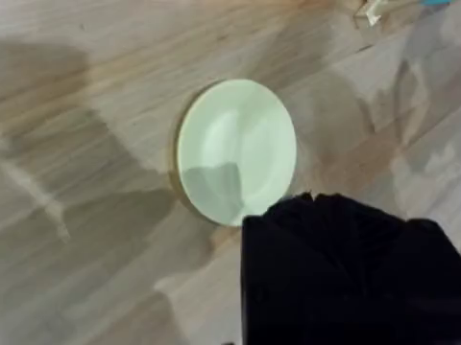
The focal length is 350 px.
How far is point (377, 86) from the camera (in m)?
0.382
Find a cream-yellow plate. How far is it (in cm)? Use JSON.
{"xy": [237, 138], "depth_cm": 27.6}
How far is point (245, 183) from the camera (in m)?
0.285
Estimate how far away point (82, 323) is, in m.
0.226
